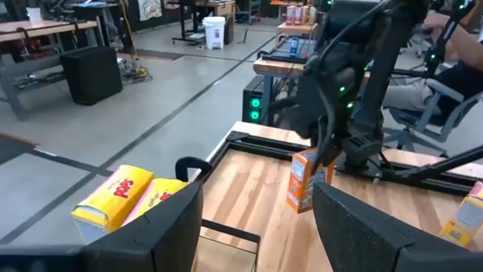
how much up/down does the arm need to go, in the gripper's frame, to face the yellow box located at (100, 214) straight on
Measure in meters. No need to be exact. 0.07 metres down.
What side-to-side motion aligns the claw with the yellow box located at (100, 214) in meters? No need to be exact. 0.13 metres to the left.
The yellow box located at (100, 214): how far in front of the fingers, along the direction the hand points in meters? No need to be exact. 0.09 metres.
